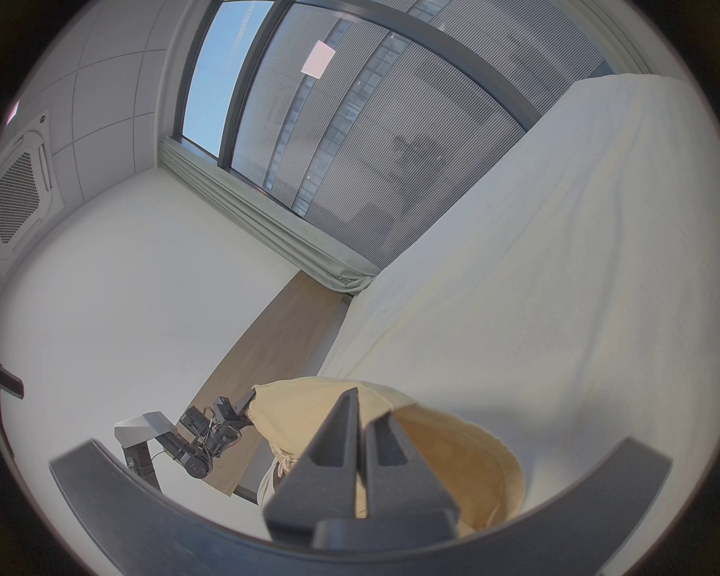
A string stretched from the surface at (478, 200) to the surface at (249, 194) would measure five feet.
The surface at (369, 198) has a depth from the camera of four feet.
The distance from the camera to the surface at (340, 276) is five feet.
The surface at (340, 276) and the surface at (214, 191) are four feet apart.
